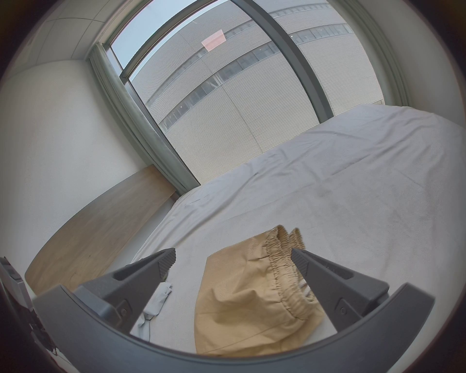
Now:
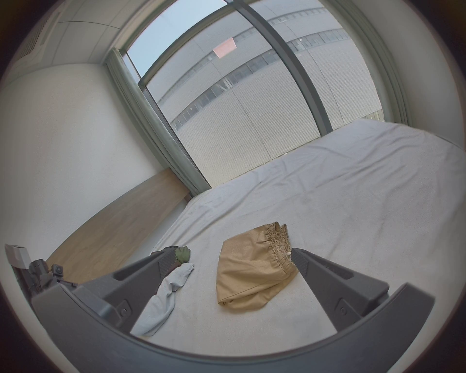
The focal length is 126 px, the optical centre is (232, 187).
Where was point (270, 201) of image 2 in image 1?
[272, 196]
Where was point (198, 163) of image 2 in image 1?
[184, 158]
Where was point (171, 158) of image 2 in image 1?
[154, 154]
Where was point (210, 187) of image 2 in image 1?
[198, 184]
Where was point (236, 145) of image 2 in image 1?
[226, 135]
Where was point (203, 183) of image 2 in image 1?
[191, 180]
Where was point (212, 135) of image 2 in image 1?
[199, 126]
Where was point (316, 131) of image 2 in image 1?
[315, 117]
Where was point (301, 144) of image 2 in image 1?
[299, 132]
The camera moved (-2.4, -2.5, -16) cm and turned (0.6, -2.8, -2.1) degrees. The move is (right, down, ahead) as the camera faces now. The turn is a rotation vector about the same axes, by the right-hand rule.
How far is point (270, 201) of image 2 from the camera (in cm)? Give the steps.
In image 1: (272, 196)
Lens distortion: small
Corrected for the turn = (272, 196) rotated by (-0.6, 2.8, 2.1) degrees = (279, 199)
Parallax in x = 279 - 270 = 9 px, too small to triangulate
Depth: about 58.0 cm
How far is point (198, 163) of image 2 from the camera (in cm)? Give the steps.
In image 1: (184, 158)
Lens distortion: small
Corrected for the turn = (184, 158) rotated by (-0.6, 2.8, 2.1) degrees = (192, 158)
Parallax in x = 192 - 198 = -6 px, too small to triangulate
Depth: about 145.4 cm
